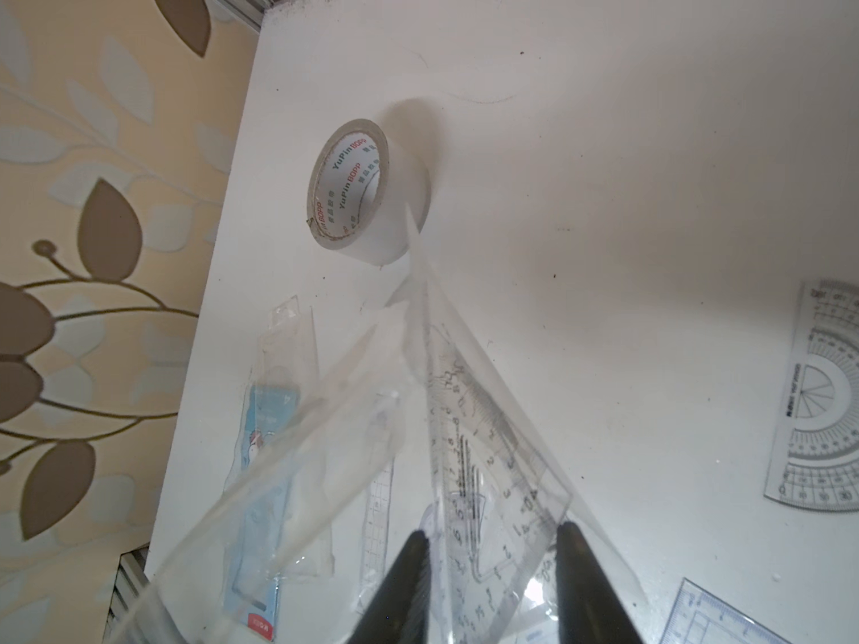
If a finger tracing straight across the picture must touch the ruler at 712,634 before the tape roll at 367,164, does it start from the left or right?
right
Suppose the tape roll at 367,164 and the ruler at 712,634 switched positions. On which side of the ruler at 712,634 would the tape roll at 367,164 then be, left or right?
right
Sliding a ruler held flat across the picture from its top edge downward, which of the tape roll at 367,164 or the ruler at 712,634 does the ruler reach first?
the tape roll
